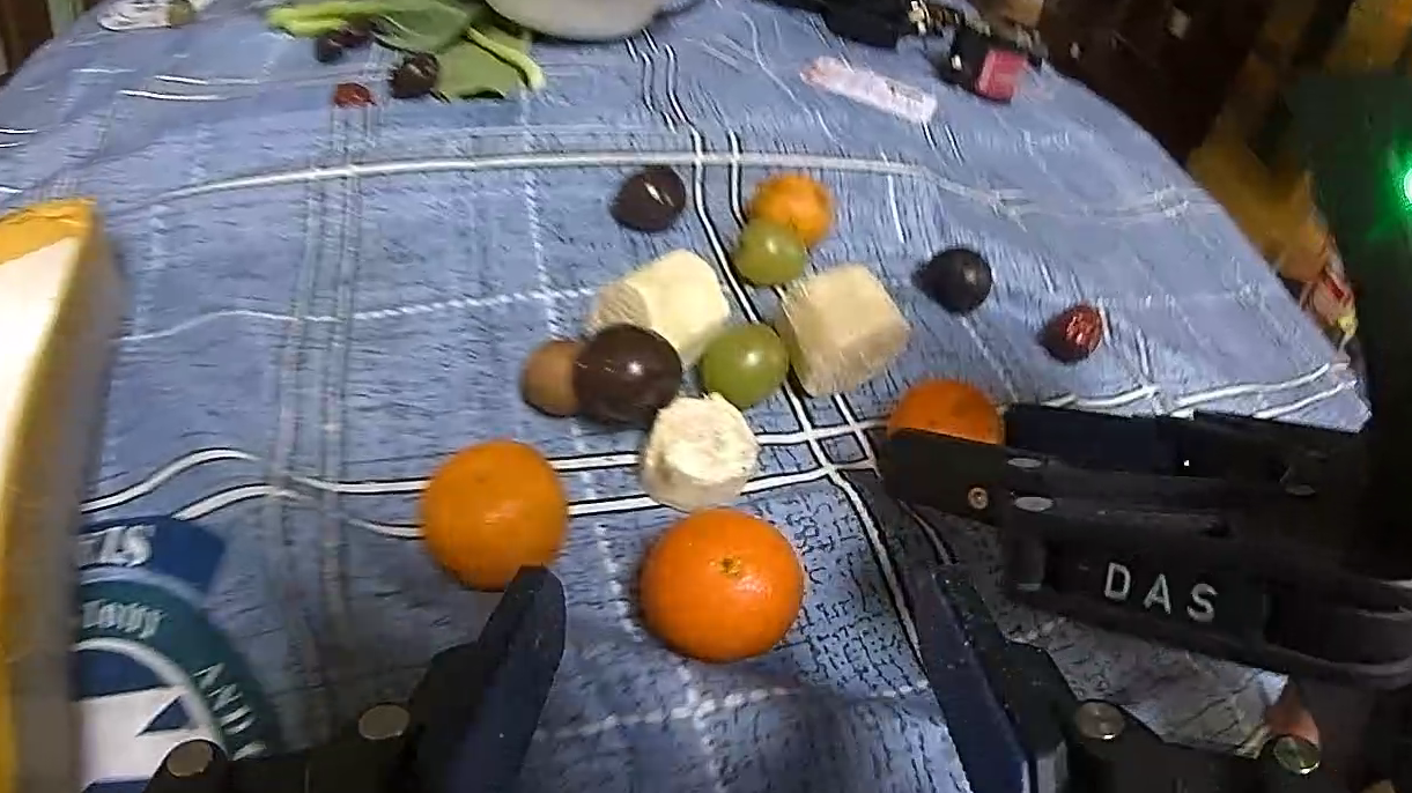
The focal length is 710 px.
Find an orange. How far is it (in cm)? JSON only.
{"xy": [723, 583], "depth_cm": 14.7}
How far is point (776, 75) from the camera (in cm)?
40.3
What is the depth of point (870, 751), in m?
0.142
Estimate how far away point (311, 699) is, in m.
0.129
